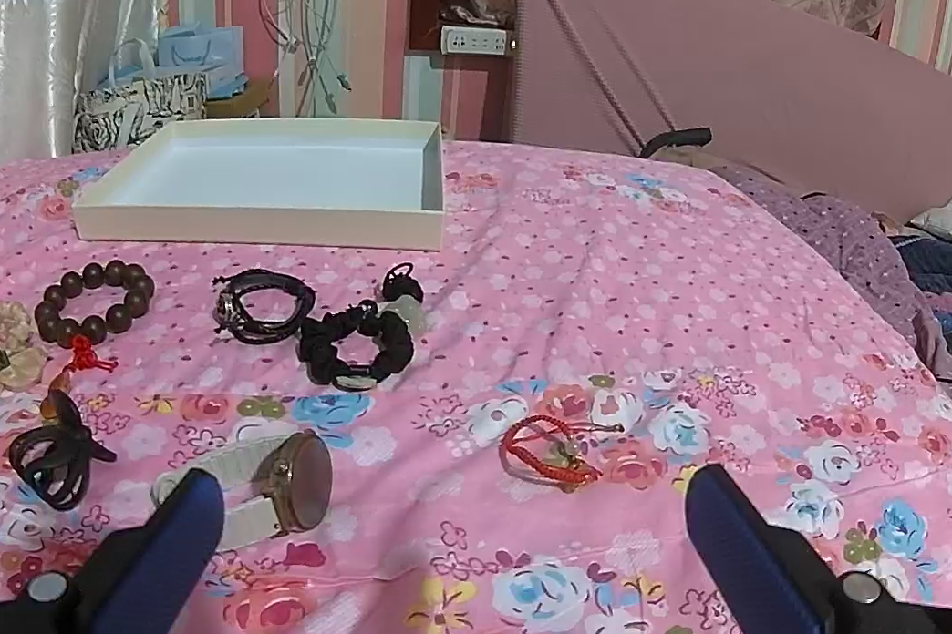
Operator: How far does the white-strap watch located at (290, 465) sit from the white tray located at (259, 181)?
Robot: 15.5in
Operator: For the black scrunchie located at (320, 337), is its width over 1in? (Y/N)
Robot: Y
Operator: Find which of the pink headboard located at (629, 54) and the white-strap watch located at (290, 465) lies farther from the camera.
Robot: The pink headboard
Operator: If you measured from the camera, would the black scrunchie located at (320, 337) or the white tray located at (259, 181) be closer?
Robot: The black scrunchie
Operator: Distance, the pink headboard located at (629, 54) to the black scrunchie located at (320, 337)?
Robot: 42.3in
